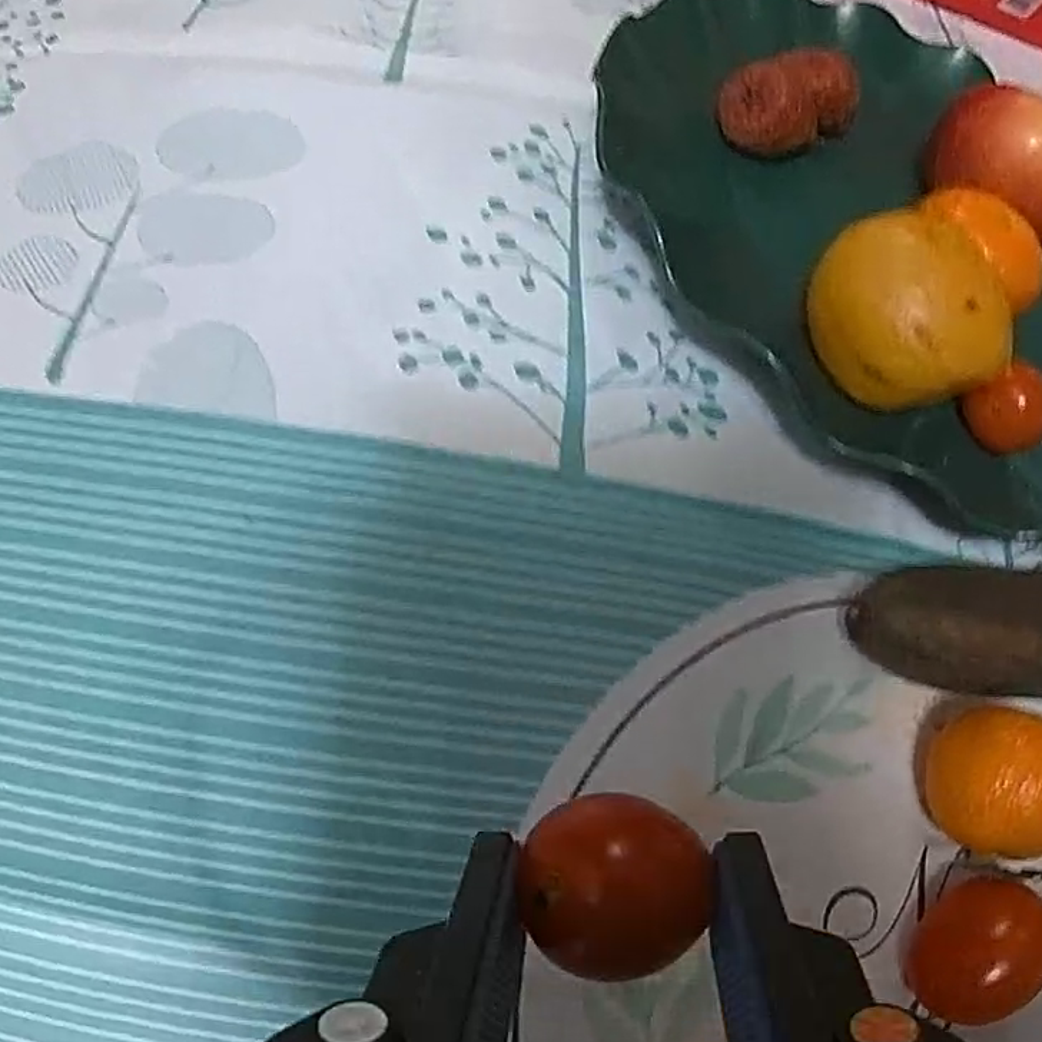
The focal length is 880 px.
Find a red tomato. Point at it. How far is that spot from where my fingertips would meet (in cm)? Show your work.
Where the fingertips would meet: at (600, 869), depth ≈ 13.1 cm
Red tomato: at (610, 886), depth ≈ 11.0 cm
Forward = object depth - fingertip depth = 11.0 - 13.1 = -2.1 cm
Right of the fingertips ≈ 0.1 cm
Down from the fingertips ≈ -0.3 cm
Total distance = sqrt(forward^2 + right^2 + down^2) = sqrt((-2.1)^2 + 0.1^2 + (-0.3)^2) = 2.1 cm
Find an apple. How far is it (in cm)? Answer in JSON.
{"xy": [1008, 143], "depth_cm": 22.4}
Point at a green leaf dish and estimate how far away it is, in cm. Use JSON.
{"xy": [737, 228], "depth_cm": 23.5}
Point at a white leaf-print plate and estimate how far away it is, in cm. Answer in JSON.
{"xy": [762, 726], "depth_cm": 19.4}
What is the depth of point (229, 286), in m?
0.191
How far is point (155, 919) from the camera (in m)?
0.146
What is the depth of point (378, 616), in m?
0.178
